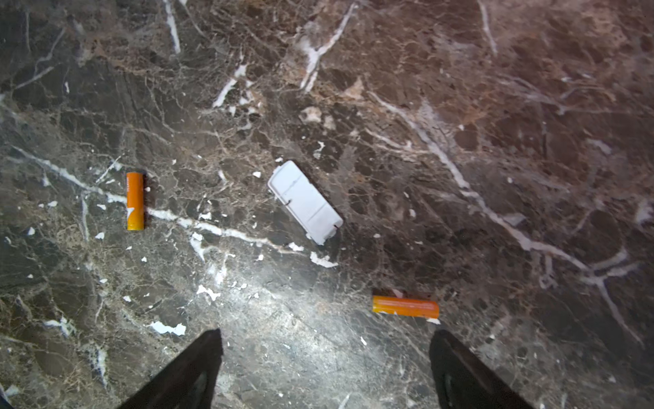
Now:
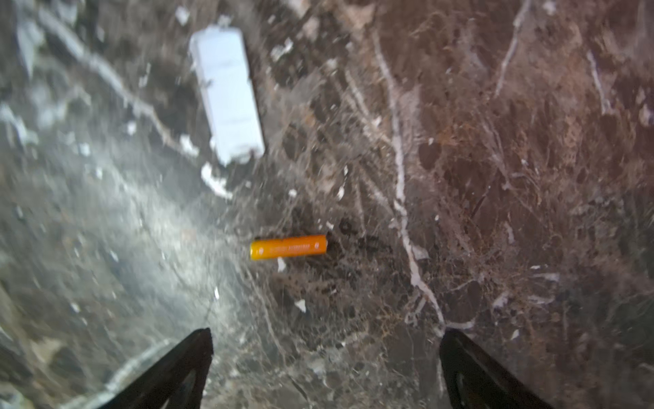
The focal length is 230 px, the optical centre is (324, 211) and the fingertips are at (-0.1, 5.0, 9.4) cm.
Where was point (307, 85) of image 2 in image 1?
[346, 158]
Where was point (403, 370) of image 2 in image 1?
[574, 337]
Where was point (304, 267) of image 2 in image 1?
[417, 286]
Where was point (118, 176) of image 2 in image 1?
[266, 291]
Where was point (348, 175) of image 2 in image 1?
[410, 197]
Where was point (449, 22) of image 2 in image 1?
[420, 41]
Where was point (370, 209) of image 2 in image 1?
[444, 210]
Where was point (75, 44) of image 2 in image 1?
[216, 228]
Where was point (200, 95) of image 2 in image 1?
[287, 211]
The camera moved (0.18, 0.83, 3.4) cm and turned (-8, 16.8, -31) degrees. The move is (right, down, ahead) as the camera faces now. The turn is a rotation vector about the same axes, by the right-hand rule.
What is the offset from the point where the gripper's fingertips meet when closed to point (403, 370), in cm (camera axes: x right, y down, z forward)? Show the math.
In image 1: (574, 337)
Lens distortion: small, but non-square pixels can throw off triangulation
Depth by eye ≈ 16.1 cm
Right of the camera ≈ 5.5 cm
Down from the camera ≈ 10.5 cm
Offset = (right, down, depth) - fingertips = (5.5, 10.5, 16.1) - (-0.1, 5.0, 9.4) = (5.6, 5.5, 6.7) cm
If I closed now, would that point be between the fingertips? no
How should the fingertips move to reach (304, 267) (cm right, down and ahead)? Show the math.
In image 1: (417, 286)
Lens distortion: small
Corrected for the turn = (417, 286) rotated by (8, -16.8, 31) degrees = (307, 267)
Shift in x = 307 - 304 = 3 px, too small to triangulate
Depth by eye ≈ 14.2 cm
Right of the camera ≈ -1.2 cm
Down from the camera ≈ 3.2 cm
Offset = (right, down, depth) - fingertips = (-1.2, 3.2, 14.2) - (-0.1, 5.0, 9.4) = (-1.1, -1.8, 4.8) cm
If I closed now, would that point be between the fingertips? no
